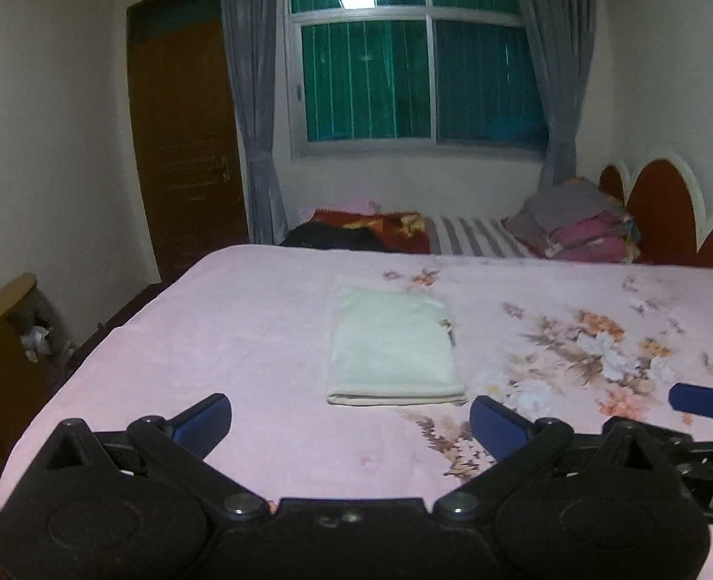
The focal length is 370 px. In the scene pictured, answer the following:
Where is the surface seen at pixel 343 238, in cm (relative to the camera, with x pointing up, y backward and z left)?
(20.4, -142.8, 5.2)

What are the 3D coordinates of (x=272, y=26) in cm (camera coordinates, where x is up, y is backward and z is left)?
(153.5, -163.7, 47.2)

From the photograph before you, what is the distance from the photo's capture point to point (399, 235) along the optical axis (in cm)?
156.7

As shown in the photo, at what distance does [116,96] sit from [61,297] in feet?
4.537

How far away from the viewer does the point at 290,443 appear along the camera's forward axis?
41.4 cm

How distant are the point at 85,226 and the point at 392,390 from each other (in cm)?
220.1

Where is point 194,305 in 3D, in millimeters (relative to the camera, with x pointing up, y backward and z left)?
(-30, -720, 349)

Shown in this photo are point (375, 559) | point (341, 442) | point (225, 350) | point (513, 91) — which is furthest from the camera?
point (513, 91)

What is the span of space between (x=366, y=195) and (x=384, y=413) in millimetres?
1846

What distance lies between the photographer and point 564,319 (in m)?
0.657

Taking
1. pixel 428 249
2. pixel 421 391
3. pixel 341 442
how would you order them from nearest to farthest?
pixel 341 442, pixel 421 391, pixel 428 249

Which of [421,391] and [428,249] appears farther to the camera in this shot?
[428,249]

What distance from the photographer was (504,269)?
2.790ft

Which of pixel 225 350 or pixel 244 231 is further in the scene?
pixel 244 231

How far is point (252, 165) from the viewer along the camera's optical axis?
1954mm

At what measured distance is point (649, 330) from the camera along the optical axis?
59.9 centimetres

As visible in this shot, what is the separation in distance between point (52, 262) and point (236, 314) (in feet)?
5.611

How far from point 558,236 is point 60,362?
2700 mm

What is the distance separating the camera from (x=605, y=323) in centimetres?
63.5

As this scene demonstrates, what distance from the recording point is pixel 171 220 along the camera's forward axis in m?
2.187

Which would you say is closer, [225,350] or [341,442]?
[341,442]

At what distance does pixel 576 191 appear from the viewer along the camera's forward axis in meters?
1.674

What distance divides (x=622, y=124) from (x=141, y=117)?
10.073ft
